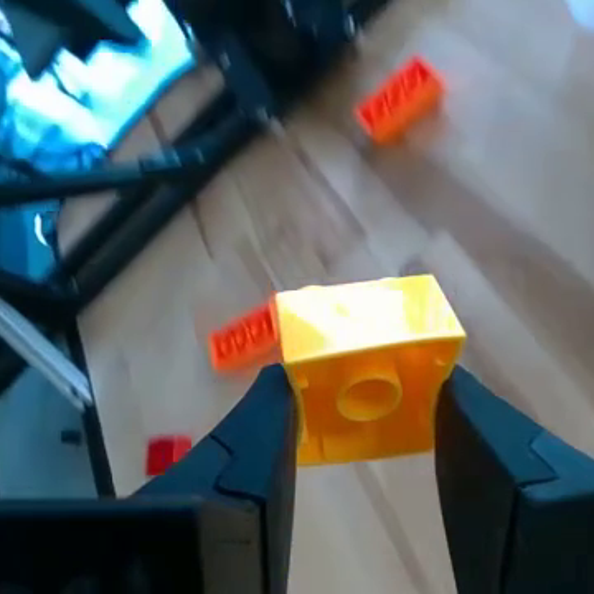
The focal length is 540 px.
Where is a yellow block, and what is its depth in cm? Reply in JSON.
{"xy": [367, 367], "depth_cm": 9.5}
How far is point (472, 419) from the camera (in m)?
0.081
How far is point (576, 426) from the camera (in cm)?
29.2
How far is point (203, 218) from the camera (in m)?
0.527
